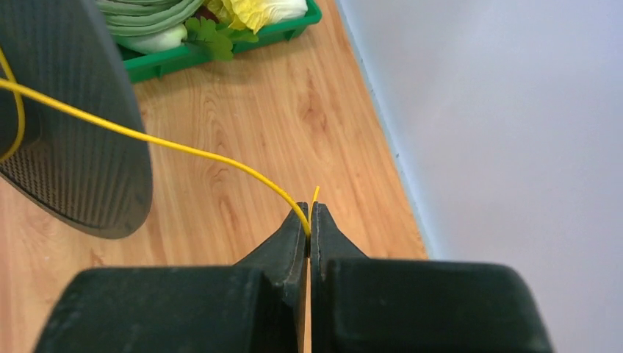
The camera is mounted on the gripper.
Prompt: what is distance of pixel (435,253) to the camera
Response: It's 0.595 m away.

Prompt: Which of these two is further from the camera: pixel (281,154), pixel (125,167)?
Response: Pixel (281,154), I'd say.

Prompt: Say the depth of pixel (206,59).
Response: Its depth is about 0.487 m.

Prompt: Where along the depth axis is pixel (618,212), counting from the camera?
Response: It's about 0.379 m away.

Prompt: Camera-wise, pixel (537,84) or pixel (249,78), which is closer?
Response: Going with pixel (537,84).

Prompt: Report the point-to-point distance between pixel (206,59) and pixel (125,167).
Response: About 0.424 m, straight-line.

